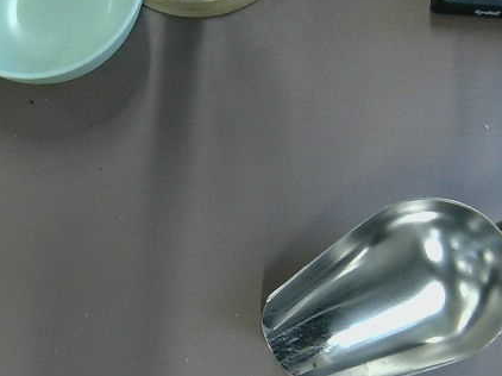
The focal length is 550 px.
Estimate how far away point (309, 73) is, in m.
0.365
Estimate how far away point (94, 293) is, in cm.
36.2
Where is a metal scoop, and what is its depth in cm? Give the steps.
Location: (396, 300)
Edge pixels: (399, 202), (444, 365)
Size in pixels = √((444 − 399)² + (365 − 202)²) = 169 px
True size ≈ 9.9 cm
Distance from the camera = focal length × true size ÷ size in pixels = 550 × 9.9 ÷ 169 = 32.2 cm
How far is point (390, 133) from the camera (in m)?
0.361
